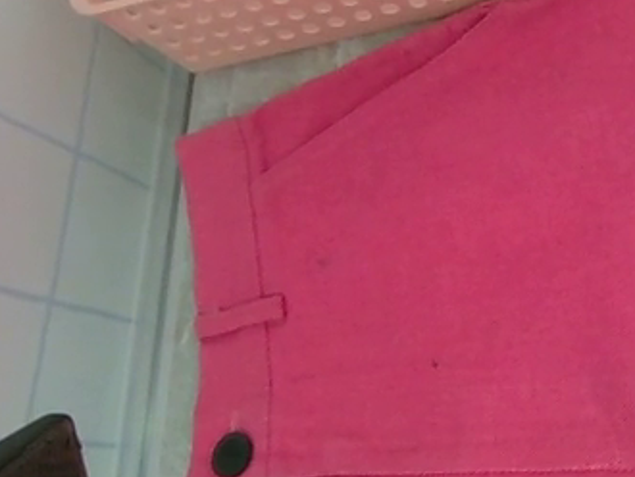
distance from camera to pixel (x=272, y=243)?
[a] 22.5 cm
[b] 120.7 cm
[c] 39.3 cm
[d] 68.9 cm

[c] 39.3 cm

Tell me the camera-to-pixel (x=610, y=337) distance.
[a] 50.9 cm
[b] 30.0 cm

[b] 30.0 cm

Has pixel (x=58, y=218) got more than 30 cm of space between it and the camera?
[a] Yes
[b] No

[a] Yes

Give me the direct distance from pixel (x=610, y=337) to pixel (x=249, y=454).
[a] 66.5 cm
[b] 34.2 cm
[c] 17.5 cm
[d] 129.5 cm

[c] 17.5 cm

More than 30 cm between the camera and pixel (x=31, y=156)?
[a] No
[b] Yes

[b] Yes

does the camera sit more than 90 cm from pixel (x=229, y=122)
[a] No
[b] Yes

[a] No

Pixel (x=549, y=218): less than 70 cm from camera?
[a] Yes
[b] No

[a] Yes

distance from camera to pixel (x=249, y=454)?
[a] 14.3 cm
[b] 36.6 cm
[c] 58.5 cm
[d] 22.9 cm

[b] 36.6 cm

